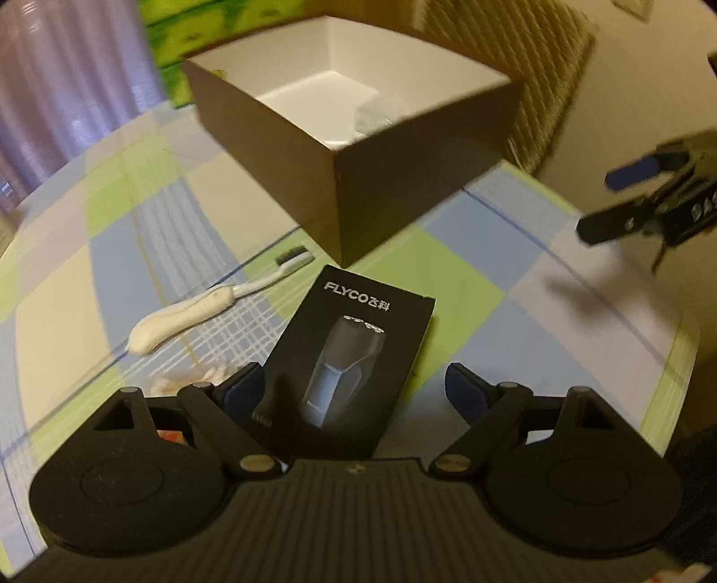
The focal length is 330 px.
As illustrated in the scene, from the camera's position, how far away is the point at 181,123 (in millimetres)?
426

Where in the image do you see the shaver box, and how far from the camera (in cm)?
(353, 358), 18.9 cm

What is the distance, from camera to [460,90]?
335 mm

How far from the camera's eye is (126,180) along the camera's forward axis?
1.176ft

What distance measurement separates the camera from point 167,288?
0.884ft

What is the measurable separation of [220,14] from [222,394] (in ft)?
1.853

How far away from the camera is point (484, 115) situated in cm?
25.2

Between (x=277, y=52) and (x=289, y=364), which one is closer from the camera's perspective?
(x=289, y=364)

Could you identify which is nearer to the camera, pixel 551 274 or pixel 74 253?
pixel 551 274

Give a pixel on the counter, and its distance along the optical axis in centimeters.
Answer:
(515, 323), 24.5 centimeters

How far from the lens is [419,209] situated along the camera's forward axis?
294 millimetres

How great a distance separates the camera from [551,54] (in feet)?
1.602

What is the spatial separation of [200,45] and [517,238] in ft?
1.775

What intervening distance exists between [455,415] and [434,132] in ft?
0.658

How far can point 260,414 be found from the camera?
0.560 feet

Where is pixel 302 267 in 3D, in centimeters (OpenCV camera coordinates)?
(-4.5, -1.7, 28.0)

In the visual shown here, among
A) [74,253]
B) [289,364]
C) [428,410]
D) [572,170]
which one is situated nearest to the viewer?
[289,364]

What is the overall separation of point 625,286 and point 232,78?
0.556m

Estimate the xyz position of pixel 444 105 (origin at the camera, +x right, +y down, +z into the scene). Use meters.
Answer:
(0.062, -0.128, 0.205)
